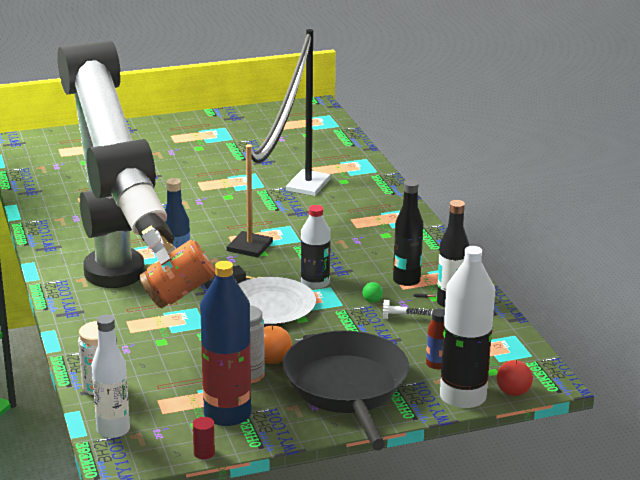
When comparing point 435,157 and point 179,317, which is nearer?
point 179,317

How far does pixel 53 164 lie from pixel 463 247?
118.3cm

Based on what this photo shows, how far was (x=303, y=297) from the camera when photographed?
2935mm

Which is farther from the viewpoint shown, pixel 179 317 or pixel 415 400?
pixel 179 317

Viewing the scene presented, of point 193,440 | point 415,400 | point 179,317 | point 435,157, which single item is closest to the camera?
point 193,440

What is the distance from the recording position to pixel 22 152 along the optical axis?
358.0 cm

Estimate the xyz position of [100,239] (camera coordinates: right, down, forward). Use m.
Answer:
(-0.464, -0.001, 2.959)

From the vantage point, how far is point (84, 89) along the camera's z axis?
9.215 feet

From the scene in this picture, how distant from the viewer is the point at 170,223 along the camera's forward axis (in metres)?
2.932

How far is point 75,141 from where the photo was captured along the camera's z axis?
3644 millimetres

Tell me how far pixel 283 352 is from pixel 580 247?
1.959m

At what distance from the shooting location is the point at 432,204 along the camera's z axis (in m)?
4.684

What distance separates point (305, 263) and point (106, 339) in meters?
0.647

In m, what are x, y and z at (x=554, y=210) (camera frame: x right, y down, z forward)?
(0.779, -0.098, 4.655)

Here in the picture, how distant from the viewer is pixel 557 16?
637.1 centimetres

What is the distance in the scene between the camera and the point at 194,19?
6.278 m

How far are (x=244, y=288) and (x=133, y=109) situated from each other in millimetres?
992

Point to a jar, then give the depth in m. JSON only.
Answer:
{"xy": [177, 274], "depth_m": 2.506}
